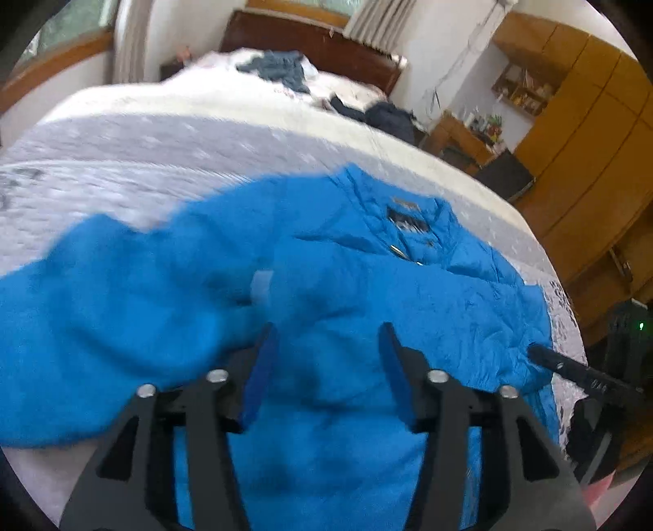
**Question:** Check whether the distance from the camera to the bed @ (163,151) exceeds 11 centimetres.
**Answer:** yes

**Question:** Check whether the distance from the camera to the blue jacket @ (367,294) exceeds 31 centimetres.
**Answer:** no

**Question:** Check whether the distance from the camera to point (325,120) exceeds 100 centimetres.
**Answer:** no

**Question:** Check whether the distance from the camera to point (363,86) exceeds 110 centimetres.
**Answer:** yes

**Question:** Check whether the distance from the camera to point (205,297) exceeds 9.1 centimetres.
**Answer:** yes

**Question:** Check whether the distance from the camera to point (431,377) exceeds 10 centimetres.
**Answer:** no

